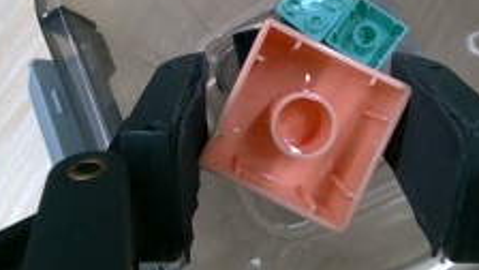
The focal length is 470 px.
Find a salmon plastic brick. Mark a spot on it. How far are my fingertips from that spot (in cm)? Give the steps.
Where the fingertips would meet: pixel (298, 99), depth ≈ 11.4 cm
Salmon plastic brick: pixel (311, 116), depth ≈ 9.6 cm
Ahead = object depth - fingertip depth = 9.6 - 11.4 = -1.8 cm
Right of the fingertips ≈ 0.1 cm
Down from the fingertips ≈ 0.2 cm
Total distance = sqrt(ahead^2 + right^2 + down^2) = sqrt((-1.8)^2 + 0.1^2 + 0.2^2) = 1.8 cm
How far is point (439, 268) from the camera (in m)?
0.126
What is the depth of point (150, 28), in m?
0.234
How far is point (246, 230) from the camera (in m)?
0.259
